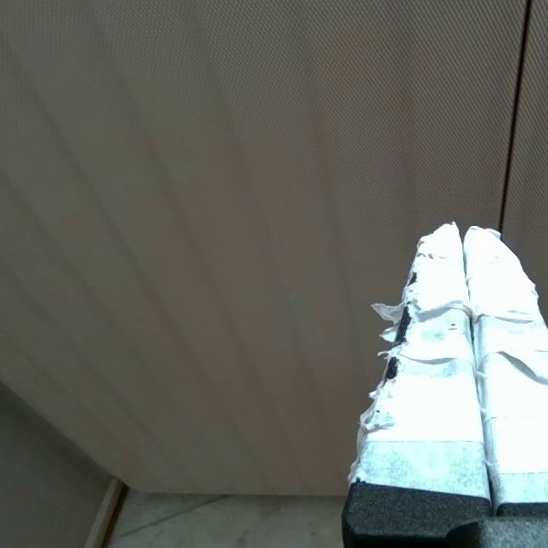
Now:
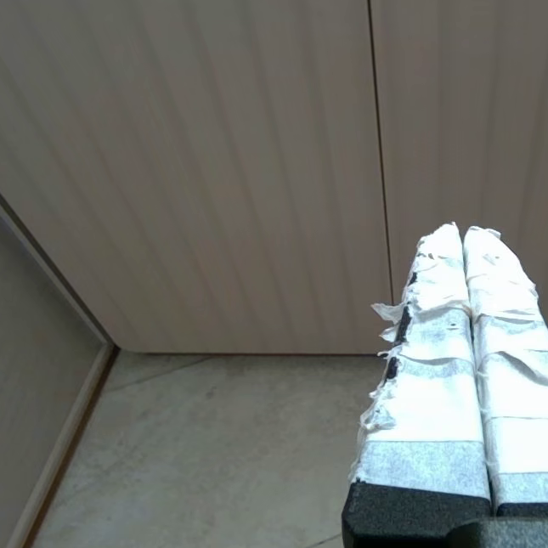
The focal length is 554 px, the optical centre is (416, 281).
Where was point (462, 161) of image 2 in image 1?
out of view
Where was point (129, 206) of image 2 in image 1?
[148, 373]
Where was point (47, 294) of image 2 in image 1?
[44, 443]
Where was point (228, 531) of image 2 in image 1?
out of view
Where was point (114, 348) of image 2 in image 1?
[123, 487]
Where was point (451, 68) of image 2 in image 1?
out of view
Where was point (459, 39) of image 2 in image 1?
out of view
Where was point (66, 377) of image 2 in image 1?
[69, 534]
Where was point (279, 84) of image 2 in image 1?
[364, 259]
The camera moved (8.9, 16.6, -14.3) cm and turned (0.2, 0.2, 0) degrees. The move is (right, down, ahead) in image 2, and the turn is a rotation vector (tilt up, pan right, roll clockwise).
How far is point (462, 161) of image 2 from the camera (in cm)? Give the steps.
Same point in image 1: out of view, so can't triangulate
Depth ≈ 56.6 cm
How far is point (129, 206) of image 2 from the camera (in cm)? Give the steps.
Same point in image 1: (148, 373)
Lens distortion: small
Without the rotation = (148, 373) rotated by (-0.2, -0.2, 0) degrees = (145, 375)
Shift in y = 375 − 206 = 169 px
Pixels from centre = 375 − 281 = 94 px
Depth = (focal length × move down − pixels from centre × move ahead) ÷ shift = (554 × 16.6 − 94 × (-14.3)) ÷ 169 = (9196.4 − (-1344.2)) ÷ 169 = 10540.6 ÷ 169 = 62.4 cm
